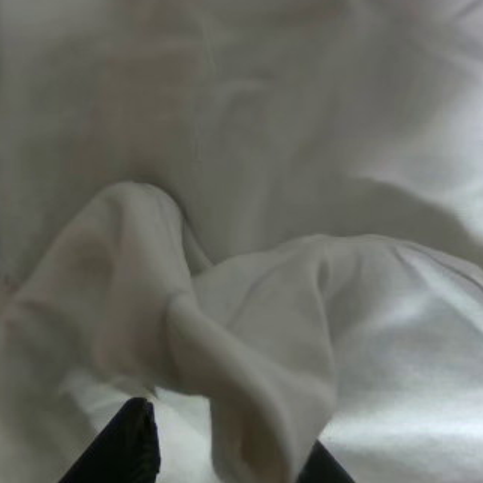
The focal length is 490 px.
Is the white cloth at x=303, y=101 on the gripper's line, within 3 centimetres?
A) Yes B) No
B
Measured only along the gripper's pointing direction, how far away from the fingertips is the white cloth at x=303, y=101?
A) 2.0 centimetres B) 3.4 centimetres C) 1.2 centimetres
B
